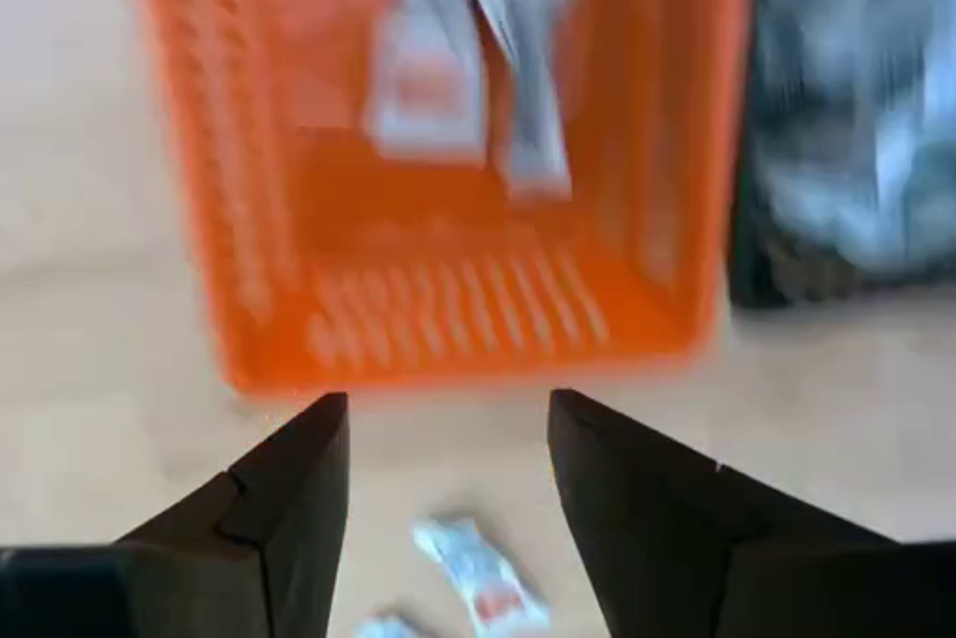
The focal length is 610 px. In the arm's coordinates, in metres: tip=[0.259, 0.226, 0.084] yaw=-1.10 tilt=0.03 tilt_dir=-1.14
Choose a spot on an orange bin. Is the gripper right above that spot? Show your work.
Orange bin: at (439, 185)
Where the gripper would land: (422, 308)
Error right in the picture ≈ 0.006 m
Error up in the picture ≈ 0.027 m
Picture right, in the arm's axes = (cos(yaw), sin(yaw)) = (cos(-1.10), sin(-1.10)) = (0.454, -0.891)
Picture up, in the arm's axes = (-sin(yaw), cos(yaw)) = (0.891, 0.454)
Move = error right × picture right + error up × picture up = 0.006 × (0.454, -0.891) + 0.027 × (0.891, 0.454) = (0.027, 0.007) m
New position = tip + move = (0.259, 0.226) + (0.027, 0.007) = (0.286, 0.233) m
Distance to move = √(0.027² + 0.007²) = 0.028 m
Lined up (within 0.02 m)? 0.028 ≥ 0.02, so no
